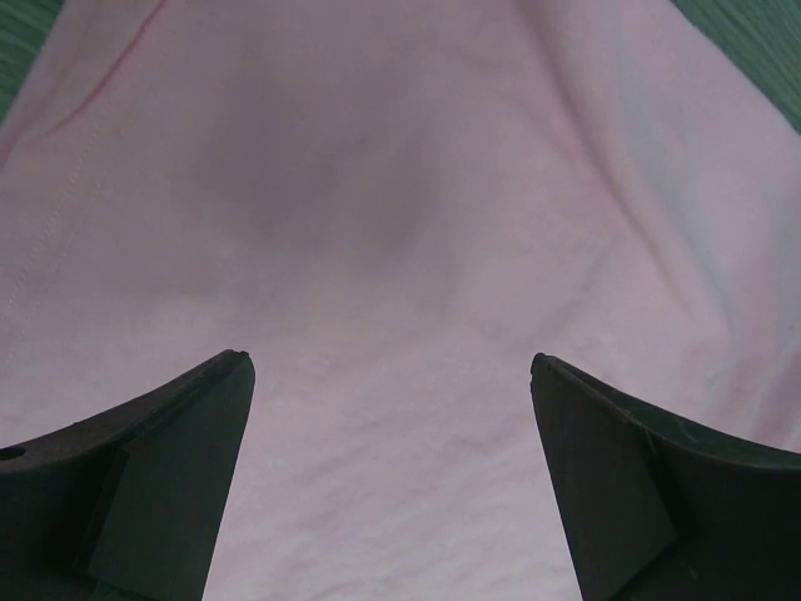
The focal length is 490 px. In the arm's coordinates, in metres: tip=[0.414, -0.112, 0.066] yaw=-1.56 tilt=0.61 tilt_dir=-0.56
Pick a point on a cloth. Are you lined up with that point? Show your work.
Cloth: at (388, 199)
Where the gripper would land if lowered vertically: (347, 308)
Gap right in the image ≈ 0.016 m
Gap up in the image ≈ 0.041 m
Image right, in the arm's axes = (cos(yaw), sin(yaw)) = (cos(-1.56), sin(-1.56)) = (0.011, -1.000)
Image up, in the arm's axes = (-sin(yaw), cos(yaw)) = (1.000, 0.011)
Move = gap right × image right + gap up × image up = 0.016 × (0.011, -1.000) + 0.041 × (1.000, 0.011) = (0.041, -0.016) m
New position = tip + move = (0.414, -0.112) + (0.041, -0.016) = (0.455, -0.128) m
Length of the move = √(0.041² + (-0.016)²) = 0.044 m
Lined up (within 0.02 m)? 0.044 ≥ 0.02, so no
